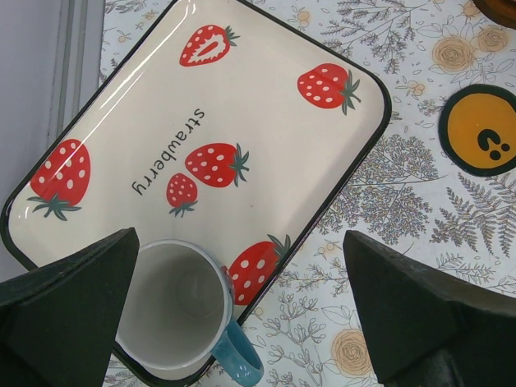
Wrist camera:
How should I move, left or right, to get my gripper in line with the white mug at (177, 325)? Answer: left
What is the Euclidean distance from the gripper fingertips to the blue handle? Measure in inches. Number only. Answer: 4.8
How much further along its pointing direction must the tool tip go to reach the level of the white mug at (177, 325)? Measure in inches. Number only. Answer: 0.9
